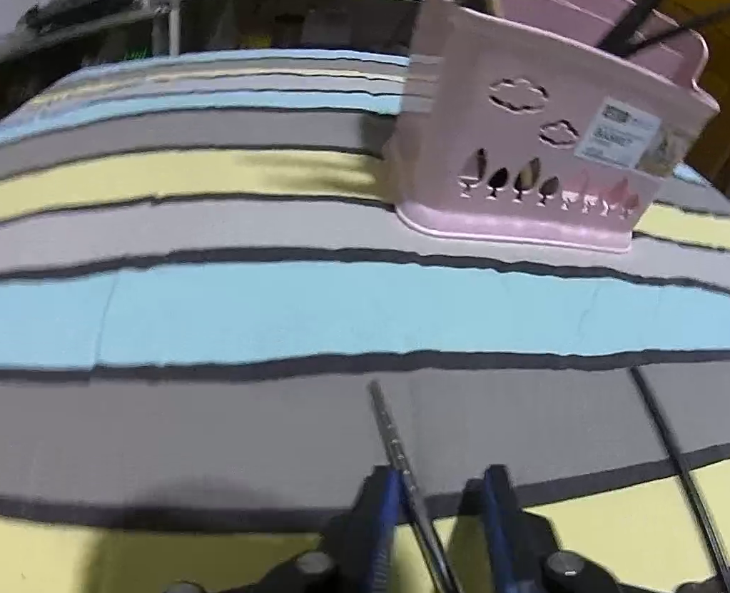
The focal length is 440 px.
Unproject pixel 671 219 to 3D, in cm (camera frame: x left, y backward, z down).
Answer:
(-22.1, -26.5, -6.7)

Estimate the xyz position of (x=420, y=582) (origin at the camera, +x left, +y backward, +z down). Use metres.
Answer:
(-0.013, -0.098, 0.076)

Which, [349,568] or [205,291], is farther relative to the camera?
[205,291]

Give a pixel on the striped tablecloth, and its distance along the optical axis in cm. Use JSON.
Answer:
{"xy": [230, 319], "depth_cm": 15.4}

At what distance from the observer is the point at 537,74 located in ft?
0.49

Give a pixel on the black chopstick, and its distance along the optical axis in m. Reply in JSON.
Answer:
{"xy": [679, 454], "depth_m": 0.129}

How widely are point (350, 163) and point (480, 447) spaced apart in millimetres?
172

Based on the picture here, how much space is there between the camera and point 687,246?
24.1cm

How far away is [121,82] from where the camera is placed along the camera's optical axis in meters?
0.34

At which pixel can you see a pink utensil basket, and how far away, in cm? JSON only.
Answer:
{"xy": [551, 162], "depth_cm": 18.6}

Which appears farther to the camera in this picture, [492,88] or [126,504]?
[492,88]

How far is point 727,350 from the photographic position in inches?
6.84

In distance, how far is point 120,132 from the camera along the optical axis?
0.25 metres

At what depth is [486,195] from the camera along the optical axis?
0.659 ft

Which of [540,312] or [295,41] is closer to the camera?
[540,312]

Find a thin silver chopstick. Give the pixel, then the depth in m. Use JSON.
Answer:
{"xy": [397, 447], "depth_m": 0.125}

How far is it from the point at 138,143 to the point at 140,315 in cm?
15.2

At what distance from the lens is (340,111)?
0.29 m

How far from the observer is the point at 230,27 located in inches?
45.07

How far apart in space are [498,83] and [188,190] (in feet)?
0.50

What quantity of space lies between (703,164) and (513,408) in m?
1.88
